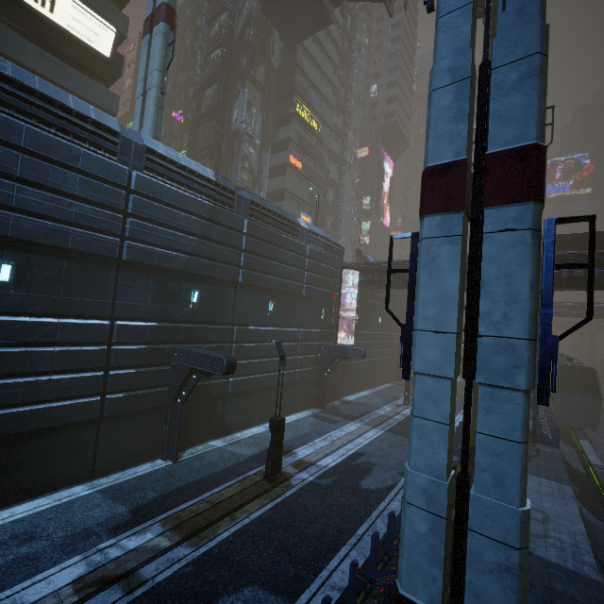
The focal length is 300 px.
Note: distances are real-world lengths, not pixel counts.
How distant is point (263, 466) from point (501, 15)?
16049 millimetres

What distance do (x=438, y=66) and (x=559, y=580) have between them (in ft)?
45.1

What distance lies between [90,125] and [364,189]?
53912 mm

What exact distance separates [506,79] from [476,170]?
5.46ft

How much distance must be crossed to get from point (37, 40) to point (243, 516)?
29.6 m

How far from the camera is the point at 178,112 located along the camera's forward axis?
3394cm

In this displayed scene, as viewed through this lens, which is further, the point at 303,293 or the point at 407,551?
the point at 303,293

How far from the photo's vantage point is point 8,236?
9.12 meters

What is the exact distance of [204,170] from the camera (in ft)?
50.6

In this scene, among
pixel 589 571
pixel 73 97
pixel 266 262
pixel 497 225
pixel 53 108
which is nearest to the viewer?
pixel 497 225

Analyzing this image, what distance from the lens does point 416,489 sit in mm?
6219

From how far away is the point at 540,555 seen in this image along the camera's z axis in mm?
9312

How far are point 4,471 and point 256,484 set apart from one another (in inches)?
318

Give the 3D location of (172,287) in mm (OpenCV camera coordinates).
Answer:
(-5848, -659, 13609)

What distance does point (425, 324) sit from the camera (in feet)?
21.1

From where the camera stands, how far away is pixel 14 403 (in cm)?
935

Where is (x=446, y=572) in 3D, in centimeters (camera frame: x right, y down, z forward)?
(293, 548, 612)

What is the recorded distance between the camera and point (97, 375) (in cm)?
1115

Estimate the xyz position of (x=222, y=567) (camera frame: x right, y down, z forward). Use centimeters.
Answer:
(-208, 693, 788)

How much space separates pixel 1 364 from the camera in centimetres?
908

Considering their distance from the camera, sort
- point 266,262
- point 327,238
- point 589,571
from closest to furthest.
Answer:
point 589,571 → point 266,262 → point 327,238

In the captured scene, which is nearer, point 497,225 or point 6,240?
point 497,225

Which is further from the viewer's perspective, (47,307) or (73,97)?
(73,97)
